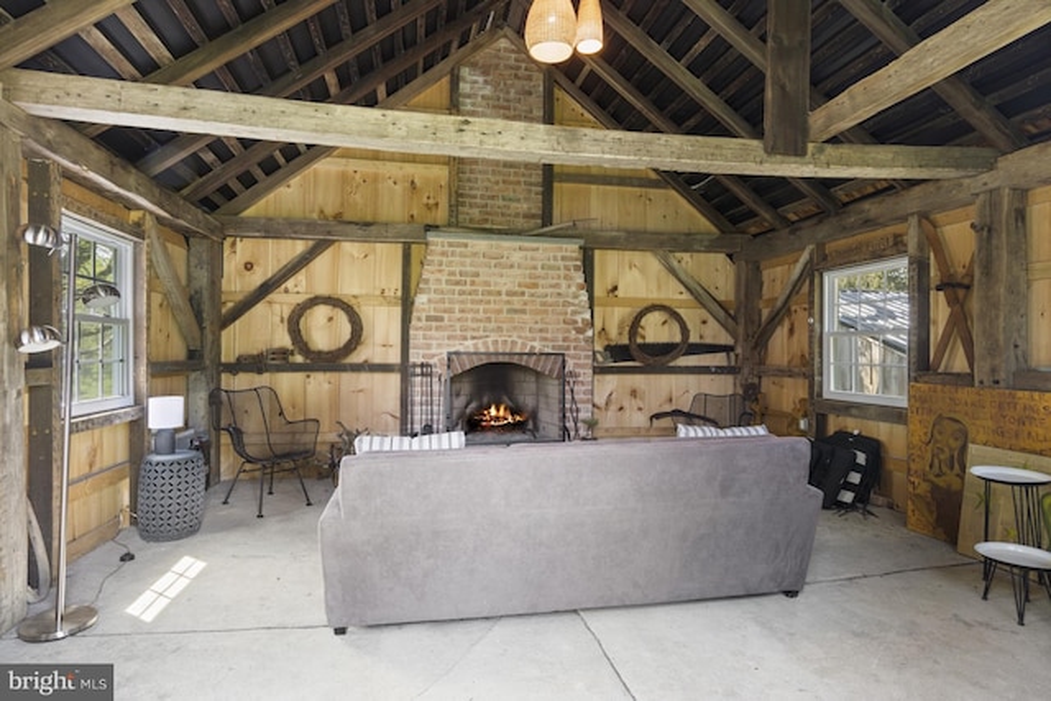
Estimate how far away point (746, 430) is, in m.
3.56
